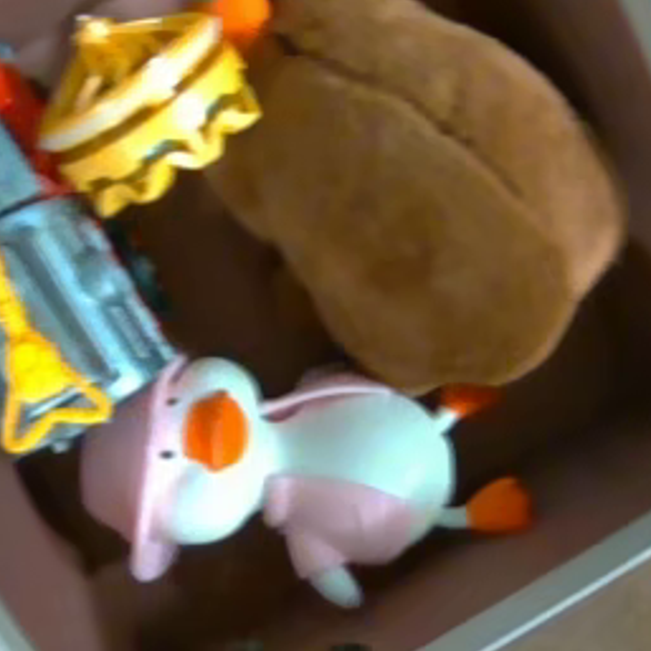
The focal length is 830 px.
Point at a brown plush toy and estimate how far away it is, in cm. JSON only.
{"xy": [419, 178], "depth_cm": 17.5}
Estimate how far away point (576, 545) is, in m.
0.204
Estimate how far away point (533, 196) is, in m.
0.178
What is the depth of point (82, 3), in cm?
23.6
